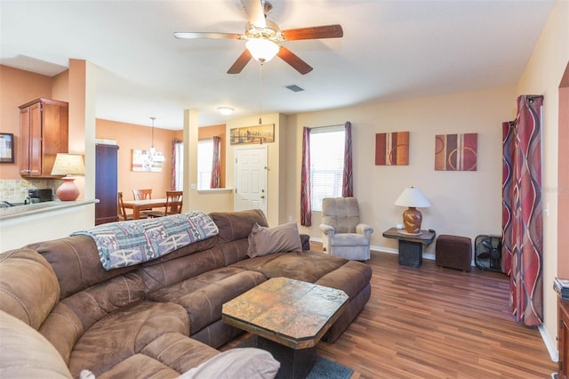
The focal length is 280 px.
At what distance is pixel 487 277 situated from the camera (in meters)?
3.89

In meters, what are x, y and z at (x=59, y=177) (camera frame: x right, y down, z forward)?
(-3.04, -0.16, 3.77)

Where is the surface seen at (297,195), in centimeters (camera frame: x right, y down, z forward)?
(29, 13, 629)

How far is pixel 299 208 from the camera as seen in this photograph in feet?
20.6

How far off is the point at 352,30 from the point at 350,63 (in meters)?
0.75

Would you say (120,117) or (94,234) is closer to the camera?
(94,234)

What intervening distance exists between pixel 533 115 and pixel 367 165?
290 cm

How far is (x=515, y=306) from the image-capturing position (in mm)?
2758

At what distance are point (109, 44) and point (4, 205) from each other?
94.5 inches

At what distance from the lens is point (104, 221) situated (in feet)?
13.9

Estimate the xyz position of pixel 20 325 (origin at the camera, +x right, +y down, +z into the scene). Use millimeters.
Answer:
(-789, 405, 833)

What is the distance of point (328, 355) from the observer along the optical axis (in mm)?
2131

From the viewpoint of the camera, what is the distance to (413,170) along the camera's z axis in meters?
4.89

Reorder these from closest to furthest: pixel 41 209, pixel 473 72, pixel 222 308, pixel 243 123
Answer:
pixel 222 308
pixel 41 209
pixel 473 72
pixel 243 123

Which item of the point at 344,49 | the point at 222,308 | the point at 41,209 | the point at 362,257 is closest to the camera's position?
the point at 222,308

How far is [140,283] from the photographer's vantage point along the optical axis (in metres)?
2.18

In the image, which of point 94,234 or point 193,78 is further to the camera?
point 193,78

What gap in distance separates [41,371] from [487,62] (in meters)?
4.47

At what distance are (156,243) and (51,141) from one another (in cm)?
256

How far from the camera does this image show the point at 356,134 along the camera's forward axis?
5.43 meters

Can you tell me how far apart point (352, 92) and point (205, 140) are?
4.69 meters

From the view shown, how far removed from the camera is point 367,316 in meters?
2.75

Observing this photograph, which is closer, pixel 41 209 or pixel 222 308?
pixel 222 308
